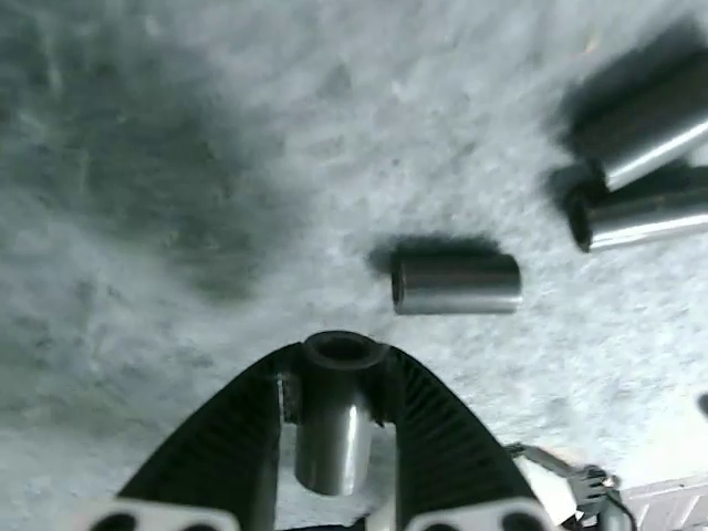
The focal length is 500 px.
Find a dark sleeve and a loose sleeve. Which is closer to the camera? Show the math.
Dark sleeve: pixel (330, 425), depth ≈ 10.9 cm
Loose sleeve: pixel (456, 282), depth ≈ 13.4 cm
Depths: 10.9 < 13.4
Answer: dark sleeve
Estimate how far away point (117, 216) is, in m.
0.123
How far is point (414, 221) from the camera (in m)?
0.134
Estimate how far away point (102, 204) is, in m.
0.120
